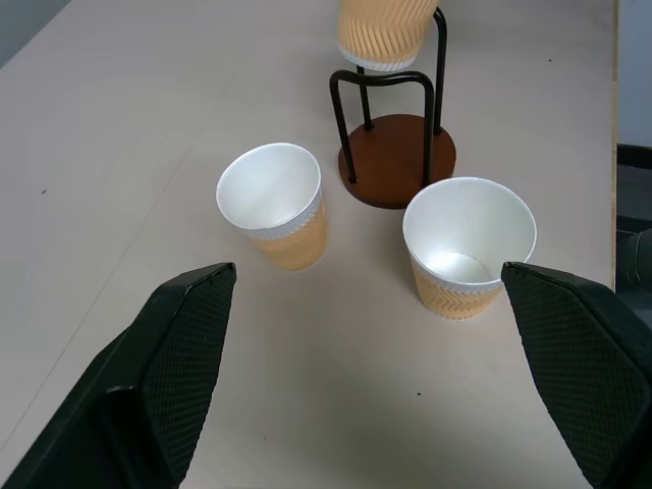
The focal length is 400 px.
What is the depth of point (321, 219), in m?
0.29
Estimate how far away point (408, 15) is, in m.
0.23
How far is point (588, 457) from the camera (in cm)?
7.0
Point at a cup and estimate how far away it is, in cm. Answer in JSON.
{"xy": [268, 194], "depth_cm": 30.3}
